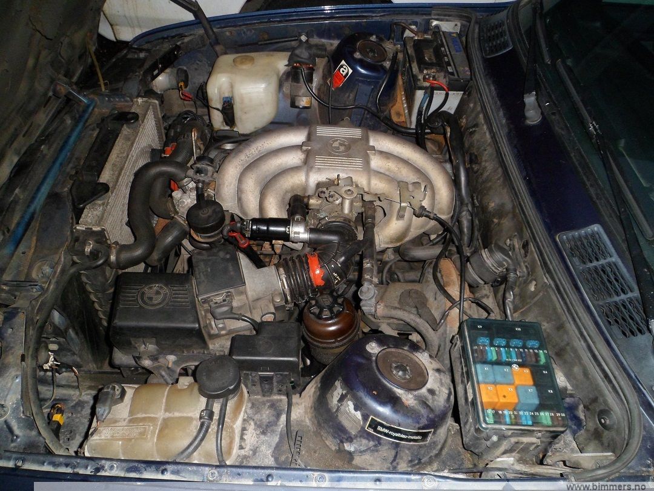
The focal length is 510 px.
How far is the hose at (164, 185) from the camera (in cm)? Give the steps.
Edge pixels: (190, 133), (163, 218)
True span ≈ 22.4 cm
Apparent span = √((190 - 163)² + (218 - 133)²) = 89 px
Depth = focal length × true span / apparent span = 510 × 22.4 / 89 = 128.4 cm
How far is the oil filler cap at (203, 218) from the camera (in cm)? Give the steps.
Edge pixels: (185, 218), (225, 218)
True span ≈ 8.3 cm
Apparent span = 225 - 185 = 40 px
Depth = focal length × true span / apparent span = 510 × 8.3 / 40 = 105.8 cm
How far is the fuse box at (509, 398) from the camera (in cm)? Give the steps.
Edge pixels: (489, 318), (489, 462)
True span ≈ 24.1 cm
Apparent span = 462 - 318 = 144 px
Depth = focal length × true span / apparent span = 510 × 24.1 / 144 = 85.4 cm
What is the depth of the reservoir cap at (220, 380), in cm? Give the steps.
Edge pixels: (194, 378), (241, 378)
True span ≈ 7.7 cm
Apparent span = 241 - 194 = 47 px
Depth = focal length × true span / apparent span = 510 × 7.7 / 47 = 83.6 cm
